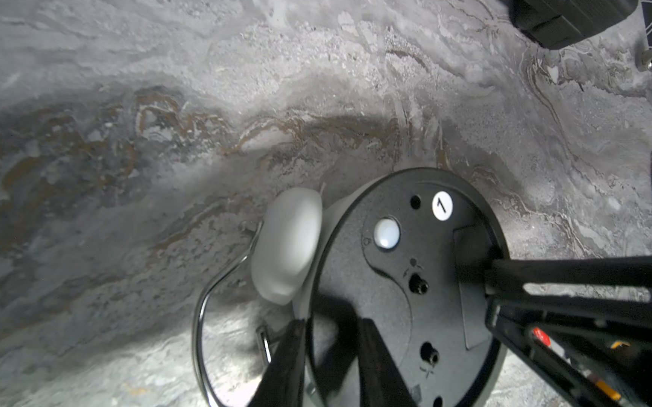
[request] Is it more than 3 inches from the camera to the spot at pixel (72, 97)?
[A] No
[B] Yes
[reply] [B] Yes
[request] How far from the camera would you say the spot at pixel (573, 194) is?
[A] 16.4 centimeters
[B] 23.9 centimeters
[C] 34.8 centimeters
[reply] [B] 23.9 centimeters
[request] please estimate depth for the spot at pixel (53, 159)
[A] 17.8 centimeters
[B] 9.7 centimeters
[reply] [B] 9.7 centimeters
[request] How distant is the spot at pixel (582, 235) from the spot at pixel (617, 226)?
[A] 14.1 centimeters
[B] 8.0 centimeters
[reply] [B] 8.0 centimeters
